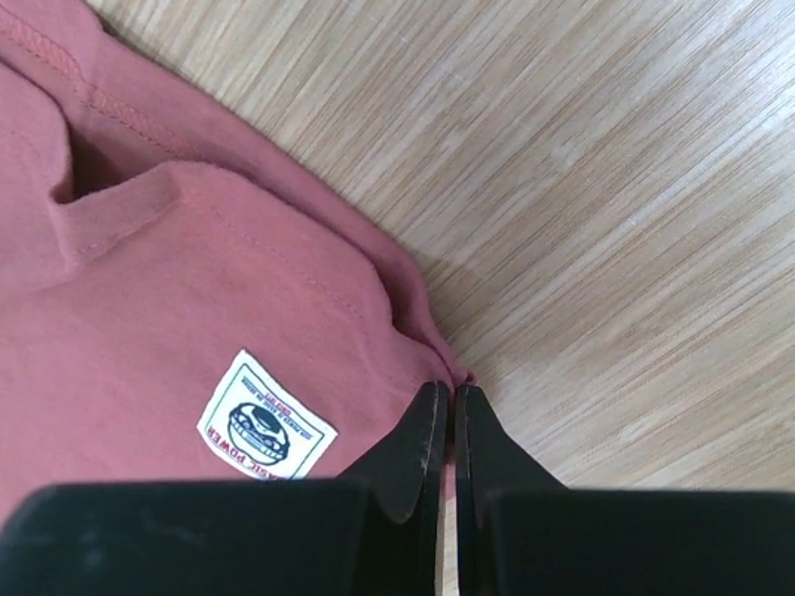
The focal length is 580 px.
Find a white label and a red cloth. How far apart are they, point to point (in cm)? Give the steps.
White label: at (254, 425), depth ≈ 18.5 cm
Red cloth: at (158, 241), depth ≈ 16.3 cm
Gap in the image plane ≈ 5.9 cm
Depth gap = 18.5 - 16.3 = 2.2 cm
Total distance = sqrt(gap in the image plane^2 + depth gap^2) = sqrt(5.9^2 + 2.2^2) = 6.3 cm
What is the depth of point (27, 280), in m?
0.18
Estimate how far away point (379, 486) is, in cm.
8.2
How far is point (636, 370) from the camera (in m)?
0.15
